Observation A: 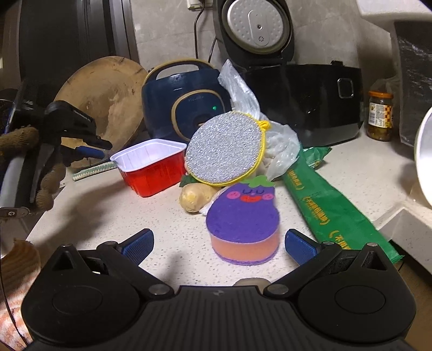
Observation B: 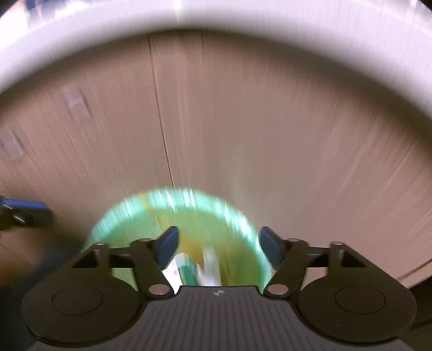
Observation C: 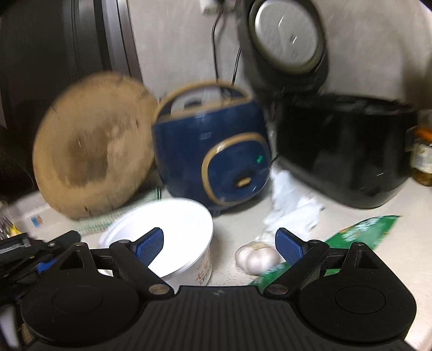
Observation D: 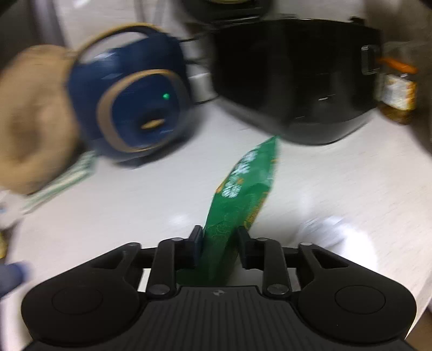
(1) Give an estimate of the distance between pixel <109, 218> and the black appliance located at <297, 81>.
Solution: 29.5 centimetres.
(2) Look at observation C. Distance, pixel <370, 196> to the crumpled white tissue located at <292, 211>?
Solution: 14.0 centimetres.
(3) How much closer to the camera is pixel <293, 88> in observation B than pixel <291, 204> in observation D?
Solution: 4.6 centimetres.
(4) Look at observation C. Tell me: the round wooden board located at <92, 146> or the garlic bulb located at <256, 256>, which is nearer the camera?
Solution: The garlic bulb.
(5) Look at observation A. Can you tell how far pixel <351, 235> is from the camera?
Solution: 14.2 centimetres.
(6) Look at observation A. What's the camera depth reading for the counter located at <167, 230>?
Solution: 23.9 centimetres.
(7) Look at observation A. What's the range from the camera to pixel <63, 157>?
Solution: 27.3 centimetres.
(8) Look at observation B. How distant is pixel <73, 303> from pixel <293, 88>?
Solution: 19.8 centimetres.
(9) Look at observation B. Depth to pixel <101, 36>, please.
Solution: 16.2 centimetres.
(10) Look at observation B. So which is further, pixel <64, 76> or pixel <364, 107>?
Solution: Pixel <64, 76>.
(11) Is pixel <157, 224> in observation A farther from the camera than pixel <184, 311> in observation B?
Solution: Yes.
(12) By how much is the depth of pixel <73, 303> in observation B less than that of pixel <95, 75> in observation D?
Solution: 14.8 centimetres.
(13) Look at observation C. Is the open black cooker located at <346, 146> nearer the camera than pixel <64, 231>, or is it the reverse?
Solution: The open black cooker located at <346, 146>.
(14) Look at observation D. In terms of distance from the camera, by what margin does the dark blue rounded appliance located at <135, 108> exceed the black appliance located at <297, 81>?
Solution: 3.5 centimetres.
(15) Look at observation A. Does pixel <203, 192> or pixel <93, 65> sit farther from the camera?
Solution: Pixel <93, 65>.
